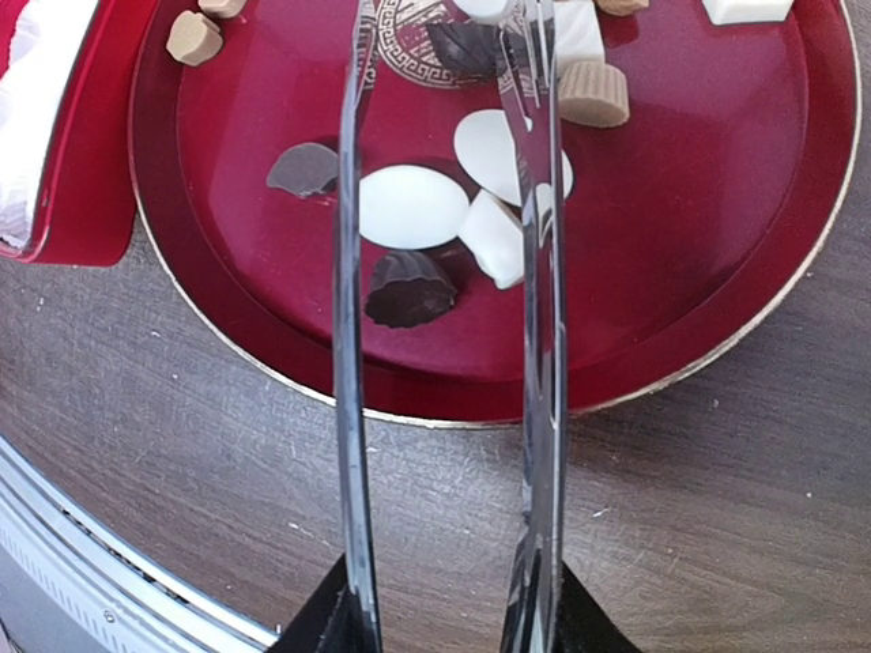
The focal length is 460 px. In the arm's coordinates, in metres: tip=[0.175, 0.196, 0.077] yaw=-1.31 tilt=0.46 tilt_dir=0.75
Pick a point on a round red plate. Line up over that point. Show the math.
Round red plate: at (708, 272)
Where the gripper would land: (494, 471)
Offset right in the image ≈ 0.076 m
Offset up in the image ≈ 0.070 m
Image right, in the arm's axes = (cos(yaw), sin(yaw)) = (cos(-1.31), sin(-1.31)) = (0.258, -0.966)
Image up, in the arm's axes = (-sin(yaw), cos(yaw)) = (0.966, 0.258)
Move = offset right × image right + offset up × image up = 0.076 × (0.258, -0.966) + 0.070 × (0.966, 0.258) = (0.087, -0.055) m
Target = tip + move = (0.175, 0.196) + (0.087, -0.055) = (0.262, 0.141) m
Length of the move = √(0.087² + (-0.055)²) = 0.103 m
Lined up before the move (within 0.02 m)? 0.103 ≥ 0.02, so no
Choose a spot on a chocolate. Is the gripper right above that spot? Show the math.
Chocolate: at (413, 207)
Where the gripper would land: (494, 471)
Offset right in the image ≈ -0.021 m
Offset up in the image ≈ 0.092 m
Image right, in the arm's axes = (cos(yaw), sin(yaw)) = (cos(-1.31), sin(-1.31)) = (0.258, -0.966)
Image up, in the arm's axes = (-sin(yaw), cos(yaw)) = (0.966, 0.258)
Move = offset right × image right + offset up × image up = -0.021 × (0.258, -0.966) + 0.092 × (0.966, 0.258) = (0.083, 0.044) m
Target = tip + move = (0.175, 0.196) + (0.083, 0.044) = (0.258, 0.240) m
Length of the move = √(0.083² + 0.044²) = 0.094 m
Lined up (within 0.02 m)? 0.094 ≥ 0.02, so no
